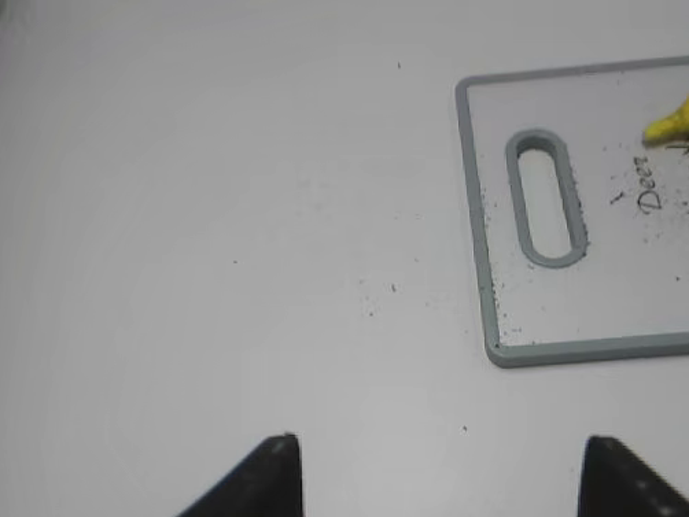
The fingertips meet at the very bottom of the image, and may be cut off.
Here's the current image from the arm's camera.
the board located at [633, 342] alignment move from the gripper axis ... right: 10.8cm, down: 7.4cm
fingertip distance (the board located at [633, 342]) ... 27.3cm
